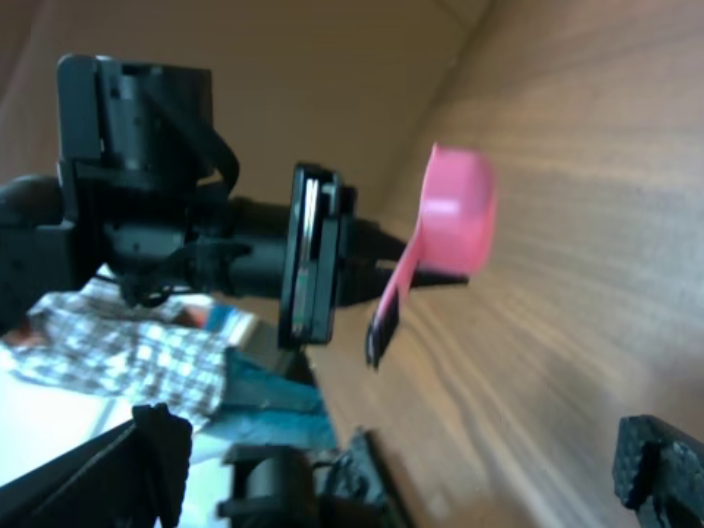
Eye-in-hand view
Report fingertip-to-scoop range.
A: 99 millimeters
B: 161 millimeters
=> B: 161 millimeters
